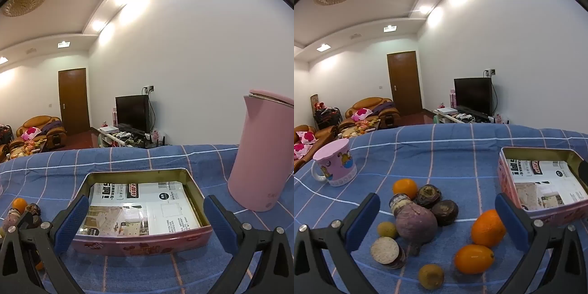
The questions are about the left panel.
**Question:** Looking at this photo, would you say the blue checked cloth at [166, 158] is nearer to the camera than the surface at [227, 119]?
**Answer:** yes

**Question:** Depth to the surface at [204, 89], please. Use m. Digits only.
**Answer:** 1.028

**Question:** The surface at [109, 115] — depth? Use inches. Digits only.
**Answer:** 111.8

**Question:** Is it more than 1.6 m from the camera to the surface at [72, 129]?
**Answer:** yes

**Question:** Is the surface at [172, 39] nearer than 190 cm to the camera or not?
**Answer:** yes

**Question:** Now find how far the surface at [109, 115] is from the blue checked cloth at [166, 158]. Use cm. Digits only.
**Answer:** 275.8

